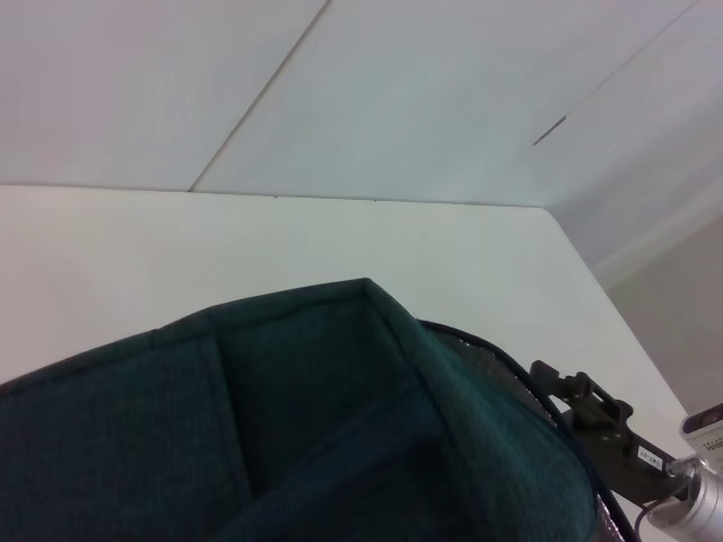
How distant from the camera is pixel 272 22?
0.391 metres

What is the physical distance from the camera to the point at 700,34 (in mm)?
664

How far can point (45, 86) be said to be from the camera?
360 millimetres

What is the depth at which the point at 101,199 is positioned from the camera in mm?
451

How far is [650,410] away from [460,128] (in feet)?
1.326

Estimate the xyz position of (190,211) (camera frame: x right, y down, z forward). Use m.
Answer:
(-0.118, -0.045, 0.496)

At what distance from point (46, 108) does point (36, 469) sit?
191mm

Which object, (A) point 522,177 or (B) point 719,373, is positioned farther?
(B) point 719,373

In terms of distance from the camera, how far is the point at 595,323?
82.4 centimetres

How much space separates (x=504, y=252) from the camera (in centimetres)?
78.2

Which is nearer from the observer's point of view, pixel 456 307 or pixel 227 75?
pixel 227 75

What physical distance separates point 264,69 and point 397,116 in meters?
0.151

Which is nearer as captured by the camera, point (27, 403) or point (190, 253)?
point (27, 403)

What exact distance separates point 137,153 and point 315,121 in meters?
0.129

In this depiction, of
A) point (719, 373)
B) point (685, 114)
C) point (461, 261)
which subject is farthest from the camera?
point (719, 373)

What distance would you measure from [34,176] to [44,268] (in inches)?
2.44

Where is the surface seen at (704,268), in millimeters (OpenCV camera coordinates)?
(724, -12, 1438)

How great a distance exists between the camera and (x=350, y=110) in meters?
0.505

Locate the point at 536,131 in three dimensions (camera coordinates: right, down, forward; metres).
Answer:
(0.182, -0.143, 0.692)

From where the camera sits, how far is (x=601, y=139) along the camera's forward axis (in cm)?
79.7

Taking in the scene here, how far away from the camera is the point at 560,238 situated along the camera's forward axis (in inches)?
35.77

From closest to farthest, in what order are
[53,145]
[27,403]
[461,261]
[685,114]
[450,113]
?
1. [27,403]
2. [53,145]
3. [450,113]
4. [461,261]
5. [685,114]

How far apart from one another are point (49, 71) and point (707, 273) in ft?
4.599
